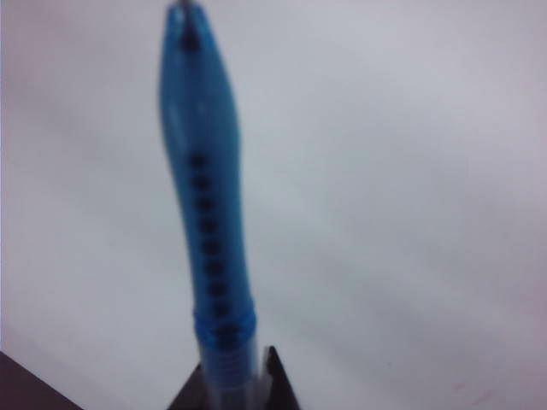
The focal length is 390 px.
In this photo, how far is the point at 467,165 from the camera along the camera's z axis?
201 mm

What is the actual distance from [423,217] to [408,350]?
0.242 feet

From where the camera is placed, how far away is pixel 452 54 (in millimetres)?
200

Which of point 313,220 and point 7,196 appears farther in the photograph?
point 7,196

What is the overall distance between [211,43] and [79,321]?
0.196 meters

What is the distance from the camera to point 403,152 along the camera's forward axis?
20.7cm

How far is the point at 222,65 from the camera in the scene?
0.724 feet

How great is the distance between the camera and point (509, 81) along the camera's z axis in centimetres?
19.5

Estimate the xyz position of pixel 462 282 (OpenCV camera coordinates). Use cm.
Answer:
(9.7, 4.1, 20.6)

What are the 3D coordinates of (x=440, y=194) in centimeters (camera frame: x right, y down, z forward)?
(8.5, -0.5, 20.5)

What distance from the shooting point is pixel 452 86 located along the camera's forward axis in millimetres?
201

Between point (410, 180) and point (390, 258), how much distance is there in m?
0.043

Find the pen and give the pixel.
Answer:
(205, 197)

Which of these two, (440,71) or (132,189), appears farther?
(132,189)

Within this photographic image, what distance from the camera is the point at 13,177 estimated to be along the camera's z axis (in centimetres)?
25.6

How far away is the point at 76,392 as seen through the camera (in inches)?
10.53

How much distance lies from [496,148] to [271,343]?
0.163 m

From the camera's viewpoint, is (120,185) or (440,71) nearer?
(440,71)
